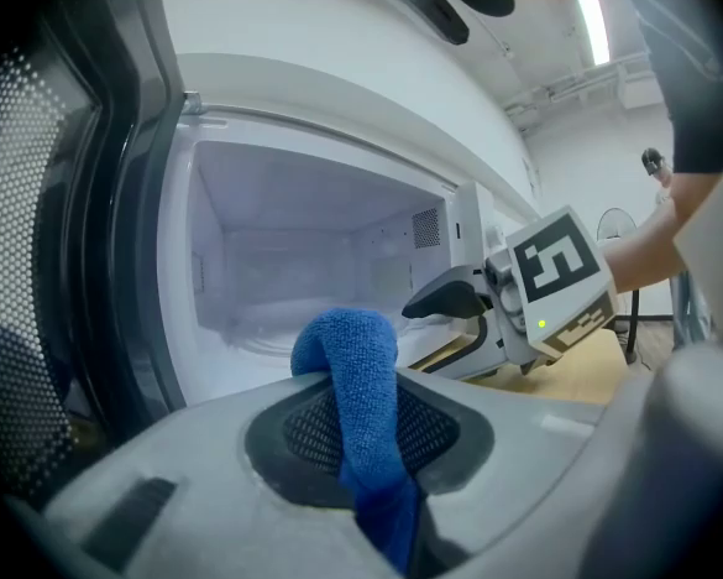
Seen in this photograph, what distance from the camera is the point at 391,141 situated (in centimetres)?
68.8

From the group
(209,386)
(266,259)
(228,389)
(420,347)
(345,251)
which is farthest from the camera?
(345,251)

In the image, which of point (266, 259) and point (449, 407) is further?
point (266, 259)

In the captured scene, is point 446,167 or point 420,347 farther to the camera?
point 446,167

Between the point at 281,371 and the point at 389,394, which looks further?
the point at 281,371

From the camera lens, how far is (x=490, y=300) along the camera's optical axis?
0.527 ft

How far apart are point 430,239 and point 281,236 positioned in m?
0.29

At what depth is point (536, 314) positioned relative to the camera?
0.334 ft

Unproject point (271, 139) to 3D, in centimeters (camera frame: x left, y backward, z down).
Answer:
(7.0, -10.9, -11.3)

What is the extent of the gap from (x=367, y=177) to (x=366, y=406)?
19.1cm

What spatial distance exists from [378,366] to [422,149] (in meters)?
1.06

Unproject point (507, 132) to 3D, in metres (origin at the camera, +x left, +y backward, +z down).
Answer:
(-1.557, -1.280, -1.651)

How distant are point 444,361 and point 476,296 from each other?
0.243ft

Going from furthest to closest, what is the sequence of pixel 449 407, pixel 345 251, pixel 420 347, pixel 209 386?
pixel 345 251 > pixel 420 347 > pixel 209 386 > pixel 449 407

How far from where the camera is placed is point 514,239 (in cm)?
12.5

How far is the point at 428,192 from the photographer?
0.21m

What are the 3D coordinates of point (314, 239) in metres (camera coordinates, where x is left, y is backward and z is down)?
(0.107, -0.406, -0.113)

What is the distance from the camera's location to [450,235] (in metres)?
0.24

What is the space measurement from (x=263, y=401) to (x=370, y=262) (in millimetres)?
353

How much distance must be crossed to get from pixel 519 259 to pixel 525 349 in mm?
74

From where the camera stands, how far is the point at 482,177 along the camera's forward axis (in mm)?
1018

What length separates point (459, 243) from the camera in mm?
255

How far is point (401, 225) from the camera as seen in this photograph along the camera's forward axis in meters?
0.31
